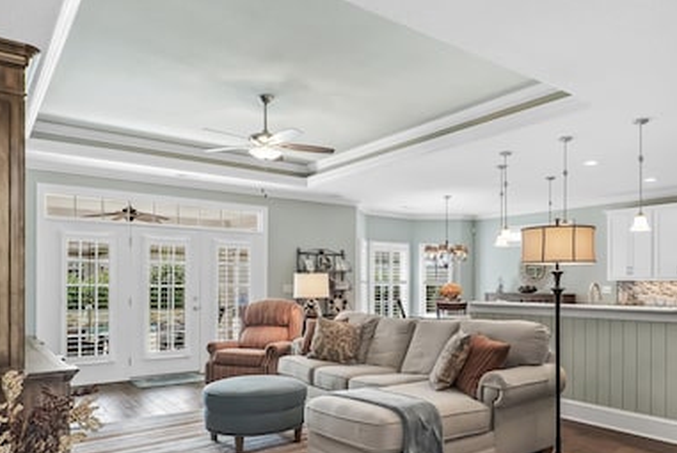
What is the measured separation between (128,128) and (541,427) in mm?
5044

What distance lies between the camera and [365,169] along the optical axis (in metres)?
6.59

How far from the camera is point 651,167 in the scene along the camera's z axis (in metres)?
5.95

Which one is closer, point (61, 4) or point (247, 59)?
point (61, 4)

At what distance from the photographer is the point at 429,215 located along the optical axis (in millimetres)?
10358

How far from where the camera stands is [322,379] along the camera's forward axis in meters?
4.57

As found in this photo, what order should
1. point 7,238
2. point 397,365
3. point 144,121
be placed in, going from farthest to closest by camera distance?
point 144,121, point 397,365, point 7,238

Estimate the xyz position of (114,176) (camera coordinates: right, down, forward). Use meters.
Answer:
(-2.60, -0.56, 6.88)

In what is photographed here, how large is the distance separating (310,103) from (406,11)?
232 cm

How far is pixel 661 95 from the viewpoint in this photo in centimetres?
371

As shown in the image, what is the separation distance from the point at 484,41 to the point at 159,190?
5162 mm

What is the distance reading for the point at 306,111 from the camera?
523 centimetres

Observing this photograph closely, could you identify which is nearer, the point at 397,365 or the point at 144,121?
the point at 397,365

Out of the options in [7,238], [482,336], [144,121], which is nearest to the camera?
[7,238]

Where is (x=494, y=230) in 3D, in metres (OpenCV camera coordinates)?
(3.06, 0.07, 10.24)

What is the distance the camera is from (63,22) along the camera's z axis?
10.9 ft

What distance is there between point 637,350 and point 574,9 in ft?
9.39

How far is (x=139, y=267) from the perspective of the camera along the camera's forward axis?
7.03m

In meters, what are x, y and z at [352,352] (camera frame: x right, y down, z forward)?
(0.14, 1.17, 4.90)

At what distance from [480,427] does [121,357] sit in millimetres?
5028

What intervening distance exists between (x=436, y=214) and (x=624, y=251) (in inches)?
140

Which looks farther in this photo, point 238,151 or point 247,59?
point 238,151

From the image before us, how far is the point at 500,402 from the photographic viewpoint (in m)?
3.23
